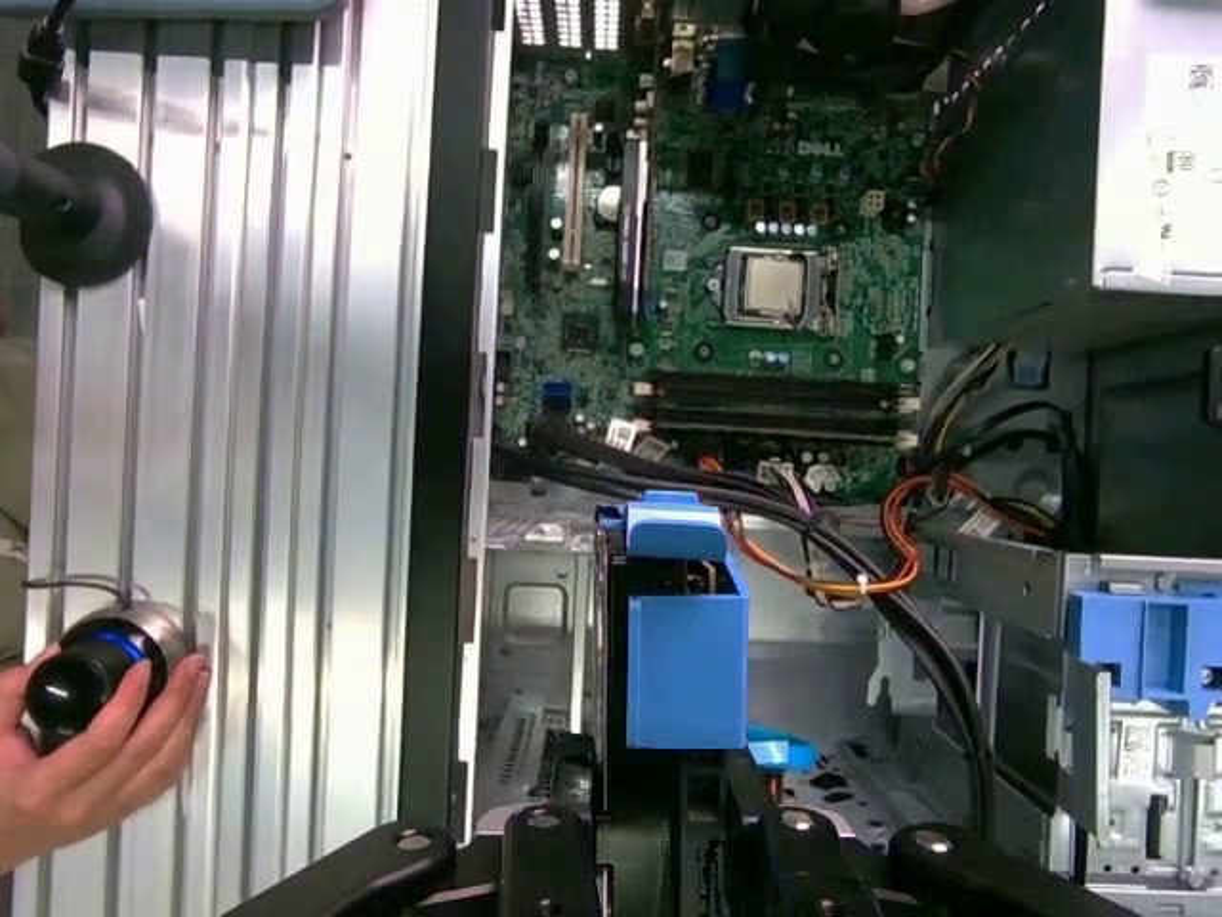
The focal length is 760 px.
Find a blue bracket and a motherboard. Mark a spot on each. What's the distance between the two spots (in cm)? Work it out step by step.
Blue bracket: at (1156, 640), depth: about 28.6 cm
Motherboard: at (715, 253), depth: about 43.1 cm
Offset in the image plane: about 24.1 cm
Depth offset = 43.1 - 28.6 = 14.5 cm
Total distance = sqrt(offset in the image plane^2 + depth offset^2) = sqrt(24.1^2 + 14.5^2) = 28.1 cm
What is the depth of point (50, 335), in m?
0.439
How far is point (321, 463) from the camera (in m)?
0.446
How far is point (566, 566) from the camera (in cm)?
44.4
